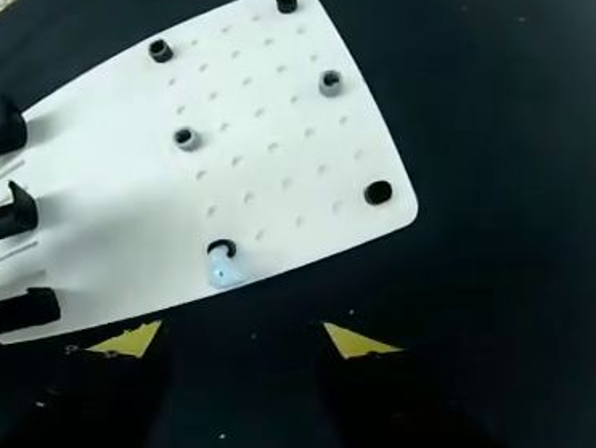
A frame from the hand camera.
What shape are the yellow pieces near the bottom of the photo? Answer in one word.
Triangular
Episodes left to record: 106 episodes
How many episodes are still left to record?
106 episodes
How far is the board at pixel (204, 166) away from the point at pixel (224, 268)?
61 millimeters
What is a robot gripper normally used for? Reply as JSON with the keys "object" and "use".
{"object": "robot gripper", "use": "grasping and moving things"}
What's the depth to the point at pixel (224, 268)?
135 millimeters
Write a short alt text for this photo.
A white board with small dimples and several short dark and grey pegs lies on a black surface.
